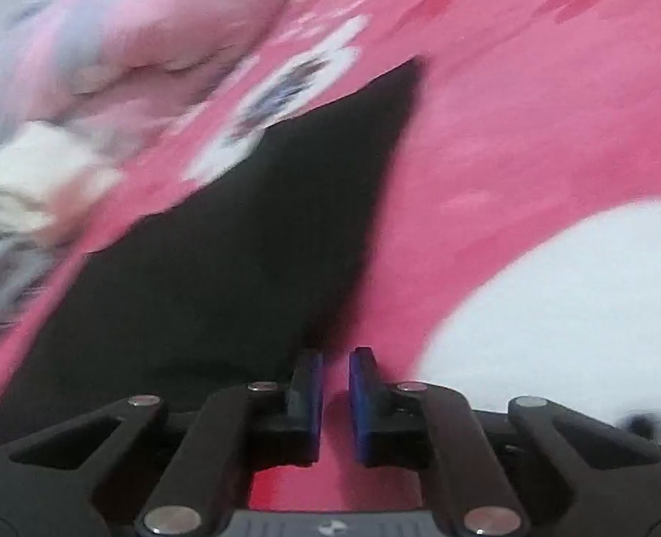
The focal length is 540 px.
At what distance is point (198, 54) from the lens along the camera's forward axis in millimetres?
896

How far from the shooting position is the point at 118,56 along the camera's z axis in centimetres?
86.8

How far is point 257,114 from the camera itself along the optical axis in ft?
1.916

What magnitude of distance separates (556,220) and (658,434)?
0.278 feet

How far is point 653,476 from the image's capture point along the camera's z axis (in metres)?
0.060

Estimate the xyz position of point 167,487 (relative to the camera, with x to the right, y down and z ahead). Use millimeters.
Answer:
(-21, 29, 64)

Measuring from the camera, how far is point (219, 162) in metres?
0.555

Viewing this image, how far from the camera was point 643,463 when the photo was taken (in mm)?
66

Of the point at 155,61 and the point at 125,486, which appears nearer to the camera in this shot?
the point at 125,486

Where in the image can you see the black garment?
[250, 236]

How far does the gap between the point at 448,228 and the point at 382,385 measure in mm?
107

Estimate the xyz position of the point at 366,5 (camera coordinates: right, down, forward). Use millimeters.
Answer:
(44, -325, 616)

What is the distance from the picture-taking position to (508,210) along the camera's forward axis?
0.613 ft

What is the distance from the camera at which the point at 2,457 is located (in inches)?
2.51

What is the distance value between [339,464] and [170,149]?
75.7 cm

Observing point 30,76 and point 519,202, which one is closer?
point 519,202

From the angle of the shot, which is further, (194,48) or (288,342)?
(194,48)

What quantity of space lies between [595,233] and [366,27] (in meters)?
0.473
